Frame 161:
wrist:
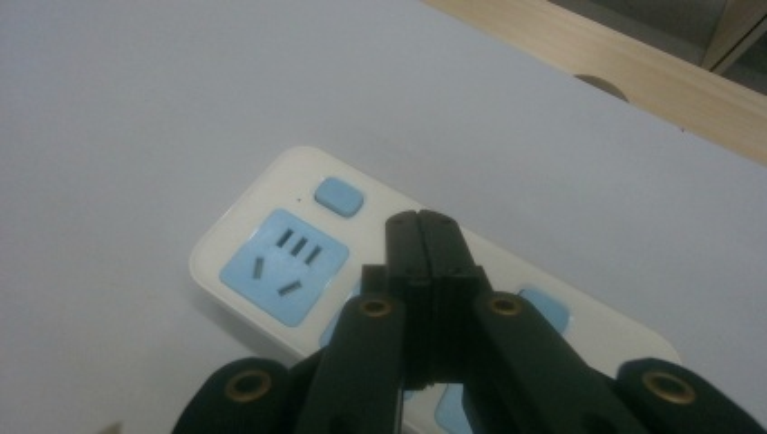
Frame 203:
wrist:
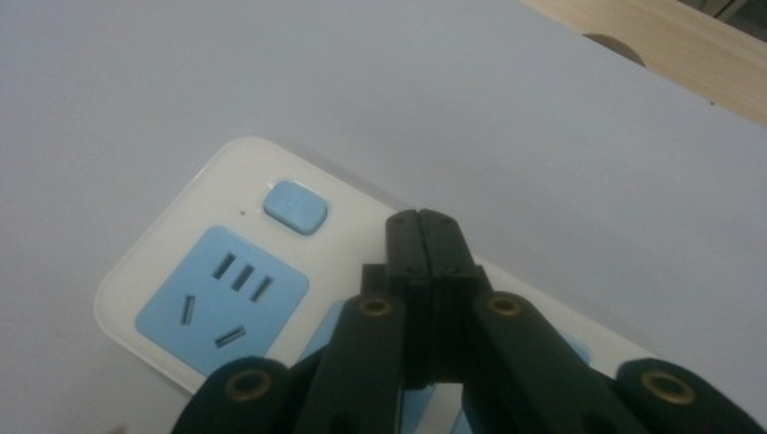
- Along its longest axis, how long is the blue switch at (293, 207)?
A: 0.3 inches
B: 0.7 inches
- B: 0.7 inches
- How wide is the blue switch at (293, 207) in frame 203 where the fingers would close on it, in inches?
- 0.5 inches
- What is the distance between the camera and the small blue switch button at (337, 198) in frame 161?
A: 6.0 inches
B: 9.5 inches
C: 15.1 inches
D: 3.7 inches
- A: 6.0 inches
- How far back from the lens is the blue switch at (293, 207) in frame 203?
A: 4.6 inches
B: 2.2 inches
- A: 4.6 inches
